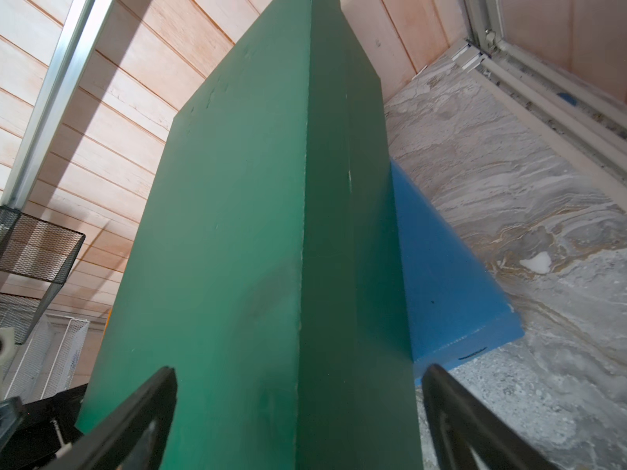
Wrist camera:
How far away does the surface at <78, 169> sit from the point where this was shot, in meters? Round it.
around 0.48 m
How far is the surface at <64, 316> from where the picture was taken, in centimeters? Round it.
around 76 cm
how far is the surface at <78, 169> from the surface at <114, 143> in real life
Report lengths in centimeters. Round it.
around 10 cm
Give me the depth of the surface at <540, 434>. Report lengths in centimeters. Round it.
around 22 cm
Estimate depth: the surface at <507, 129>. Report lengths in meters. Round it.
around 0.31 m
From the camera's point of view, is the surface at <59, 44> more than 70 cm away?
nope
